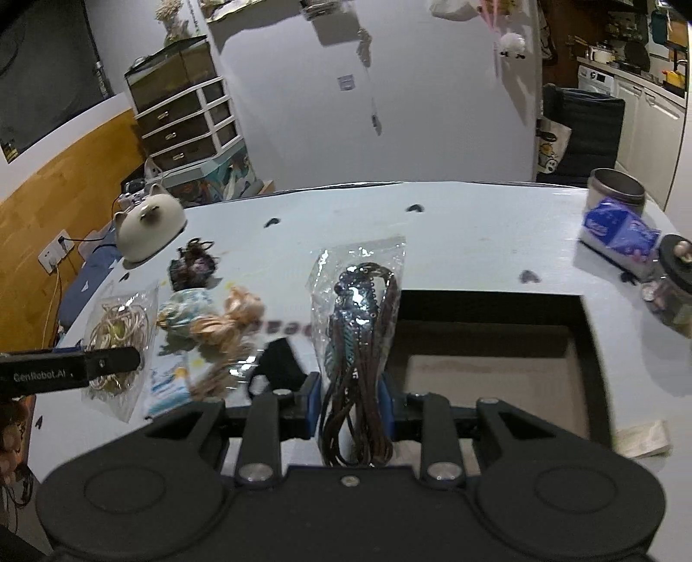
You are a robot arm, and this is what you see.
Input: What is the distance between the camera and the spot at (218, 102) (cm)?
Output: 95.6 cm
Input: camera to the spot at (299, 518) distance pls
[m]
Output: 0.044 m
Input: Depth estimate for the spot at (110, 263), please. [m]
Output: 0.836 m
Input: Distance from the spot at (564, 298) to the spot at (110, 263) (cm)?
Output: 116.1 cm
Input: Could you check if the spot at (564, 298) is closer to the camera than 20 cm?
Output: Nope
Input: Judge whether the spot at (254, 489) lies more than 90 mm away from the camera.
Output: Nope
